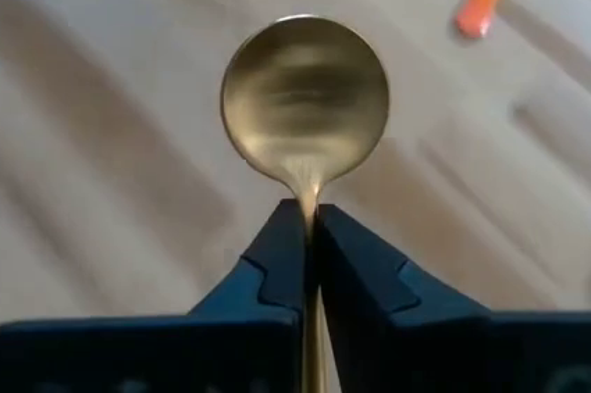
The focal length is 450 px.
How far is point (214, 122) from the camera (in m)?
0.24
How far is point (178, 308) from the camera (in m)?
0.22
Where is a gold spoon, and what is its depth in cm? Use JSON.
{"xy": [303, 85], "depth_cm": 11.1}
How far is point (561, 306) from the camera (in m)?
0.22
